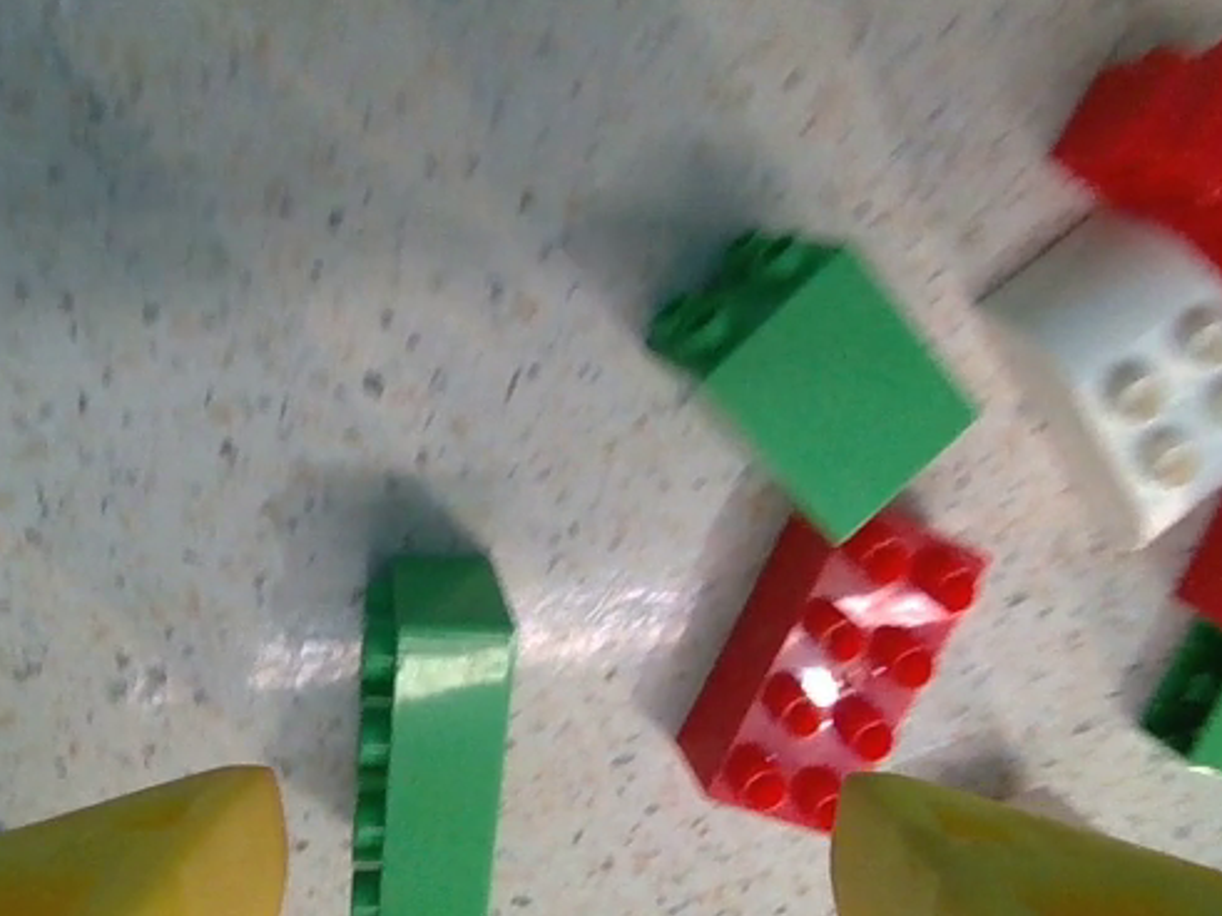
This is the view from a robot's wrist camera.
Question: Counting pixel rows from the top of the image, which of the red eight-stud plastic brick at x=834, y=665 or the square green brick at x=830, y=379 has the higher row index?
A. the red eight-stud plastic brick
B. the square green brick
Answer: A

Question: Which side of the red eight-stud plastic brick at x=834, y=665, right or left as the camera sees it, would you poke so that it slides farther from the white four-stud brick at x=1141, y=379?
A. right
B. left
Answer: A

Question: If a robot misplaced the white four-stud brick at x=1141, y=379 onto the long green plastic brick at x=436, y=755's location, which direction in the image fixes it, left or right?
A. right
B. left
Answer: A

